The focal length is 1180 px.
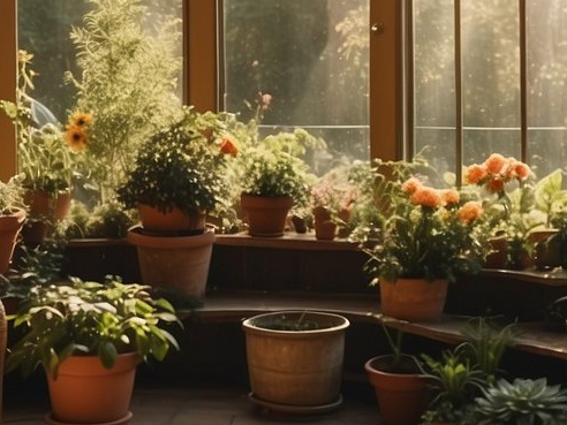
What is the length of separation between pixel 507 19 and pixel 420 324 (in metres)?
1.74

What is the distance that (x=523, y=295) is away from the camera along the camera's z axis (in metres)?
5.84

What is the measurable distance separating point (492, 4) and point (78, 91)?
243 centimetres

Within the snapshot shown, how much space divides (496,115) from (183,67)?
1991 mm

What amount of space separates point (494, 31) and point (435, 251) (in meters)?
1.35

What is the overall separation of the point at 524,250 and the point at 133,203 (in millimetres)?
2104

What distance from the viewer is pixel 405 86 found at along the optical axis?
22.2ft

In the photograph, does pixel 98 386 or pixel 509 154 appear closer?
pixel 98 386

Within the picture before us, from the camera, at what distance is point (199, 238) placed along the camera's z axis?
20.7 ft

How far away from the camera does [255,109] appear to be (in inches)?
282

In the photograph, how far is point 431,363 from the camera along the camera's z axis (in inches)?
208

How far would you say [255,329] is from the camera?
19.3ft

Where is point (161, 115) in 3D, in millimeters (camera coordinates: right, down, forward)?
(-688, -550, 6690)

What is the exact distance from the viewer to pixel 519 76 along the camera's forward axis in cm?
621

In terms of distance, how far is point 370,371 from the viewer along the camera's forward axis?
5.69 m

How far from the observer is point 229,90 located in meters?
7.22

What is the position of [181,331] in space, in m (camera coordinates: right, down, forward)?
(-0.57, 0.67, 6.68)

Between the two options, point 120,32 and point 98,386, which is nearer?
point 98,386

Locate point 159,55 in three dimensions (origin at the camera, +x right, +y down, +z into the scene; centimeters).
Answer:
(-71, -90, 678)

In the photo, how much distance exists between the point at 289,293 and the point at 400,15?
67.5 inches
